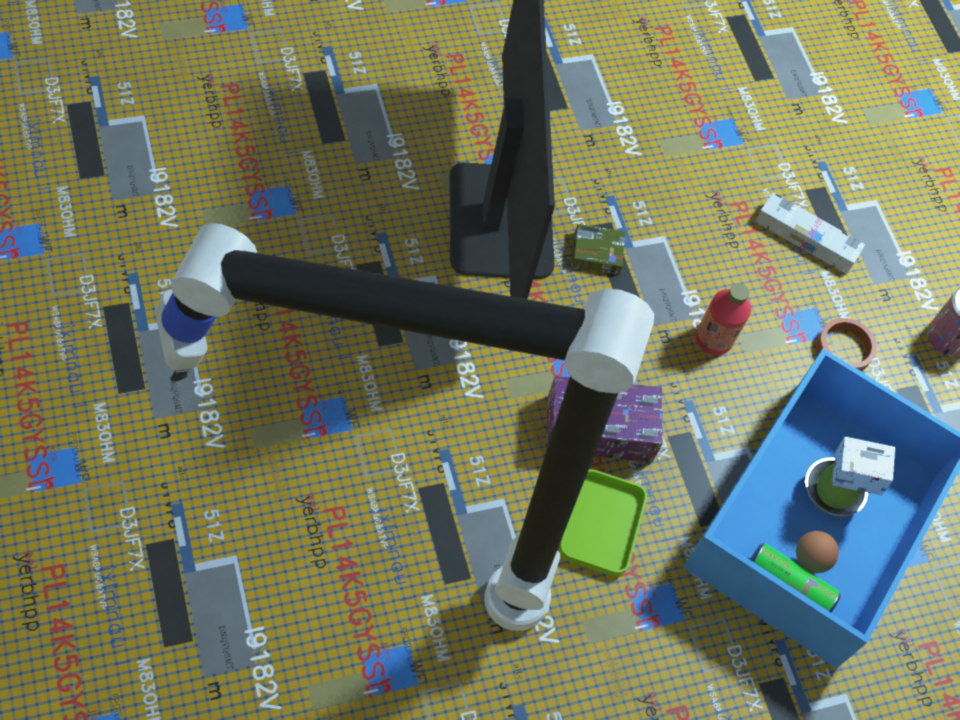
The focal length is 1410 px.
<question>If I drew a straight line from the bottle at pixel 724,320 to the ball at pixel 817,552, how long would it be?</question>
<answer>0.38 m or so.</answer>
<question>What's the distance from my viewpoint to the ball at pixel 817,552?</question>
<answer>Looks like 2.03 m.</answer>
<question>Estimate depth: the box at pixel 863,466.</question>
<answer>I'd estimate 2.04 m.</answer>
<question>camera distance: the bottle at pixel 724,320 less than pixel 176,311?</question>
<answer>No</answer>
<question>what depth is pixel 758,543 at</question>
<answer>Looks like 2.10 m.</answer>
<question>Find out if pixel 312,327 is farther than 1 m from the camera</question>
<answer>Yes</answer>
<question>Need depth of pixel 816,214 from the camera.</question>
<answer>I'd say 2.42 m.</answer>
